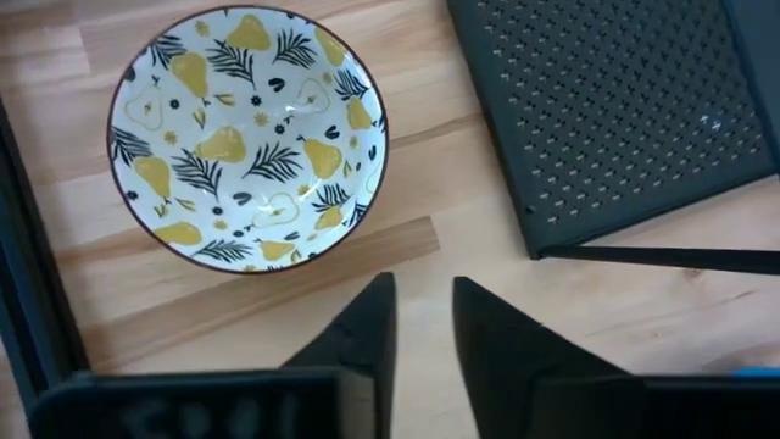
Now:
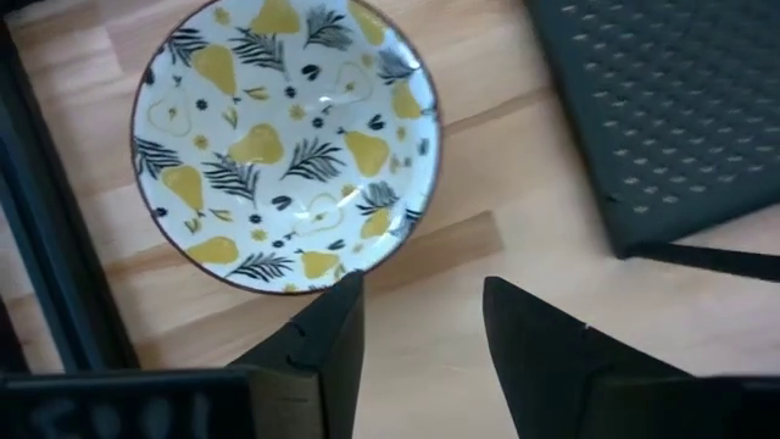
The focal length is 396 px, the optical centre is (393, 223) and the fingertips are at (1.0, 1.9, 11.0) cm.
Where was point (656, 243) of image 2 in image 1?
[564, 246]
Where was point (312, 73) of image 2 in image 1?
[277, 85]
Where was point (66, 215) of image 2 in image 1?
[21, 203]
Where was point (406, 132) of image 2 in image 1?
[358, 141]
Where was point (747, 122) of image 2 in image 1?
[632, 153]
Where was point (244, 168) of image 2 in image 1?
[208, 165]
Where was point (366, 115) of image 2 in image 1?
[323, 125]
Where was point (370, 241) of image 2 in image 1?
[323, 231]
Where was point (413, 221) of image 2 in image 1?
[361, 213]
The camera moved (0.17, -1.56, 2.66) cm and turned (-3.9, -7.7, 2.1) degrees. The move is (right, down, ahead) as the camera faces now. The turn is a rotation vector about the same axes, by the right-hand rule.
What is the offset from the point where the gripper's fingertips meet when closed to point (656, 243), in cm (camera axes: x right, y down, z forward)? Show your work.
Match in image 1: (564, 246)
Lens distortion: small
Corrected for the turn = (564, 246) rotated by (3.9, 7.7, -2.1) degrees = (632, 212)
Shift in y = 212 - 243 = -31 px
Pixels from centre = 212 - 223 = -11 px
Depth = (focal length * move down - pixels from centre * move ahead) / shift = (396 * (-1.56) - (-11) * 2.66) / (-31) = (-617.76 - (-29.26)) / (-31) = -588.5 / (-31) = 19.0 cm
Right of the camera: about 12.8 cm
Down from the camera: about 1.0 cm
Offset = (right, down, depth) - fingertips = (12.8, 1.0, 19.0) - (1.0, 1.9, 11.0) = (11.8, -0.9, 8.0) cm
Between the fingers? no
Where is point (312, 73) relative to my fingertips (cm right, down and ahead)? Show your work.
Match in image 1: (277, 85)
Lens distortion: small
Corrected for the turn = (277, 85) rotated by (3.9, 7.7, -2.1) degrees = (325, 62)
Shift in x = 325 - 312 = 13 px
Pixels from centre = 325 - 393 = -68 px
Depth = (focal length * move right - pixels from centre * move ahead) / shift = (396 * 0.17 - (-68) * 2.66) / 13 = (67.32 - (-180.88)) / 13 = 248.2 / 13 = 19.1 cm
Right of the camera = (x - centre x) * depth / focal length = (312 - 393) * 19.1 / 396 = -3.9 cm
Down from the camera = (y - centre y) * depth / focal length = (73 - 223) * 19.1 / 396 = -7.2 cm
Offset = (right, down, depth) - fingertips = (-3.9, -7.2, 19.1) - (1.0, 1.9, 11.0) = (-4.9, -9.1, 8.1) cm
Between the fingers? no
